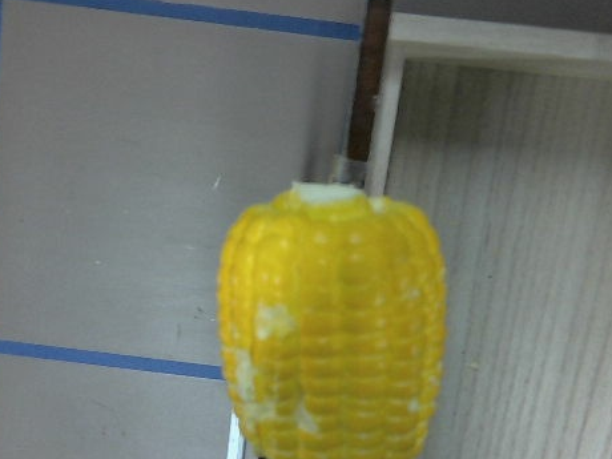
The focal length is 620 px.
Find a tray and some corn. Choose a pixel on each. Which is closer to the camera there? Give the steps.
Tray: at (532, 300), depth ≈ 32.3 cm
Corn: at (333, 365), depth ≈ 11.9 cm
Comparison: 11.9 < 32.3
Closer: corn
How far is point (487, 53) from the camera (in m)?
0.253
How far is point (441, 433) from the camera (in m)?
0.346
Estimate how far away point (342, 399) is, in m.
0.121
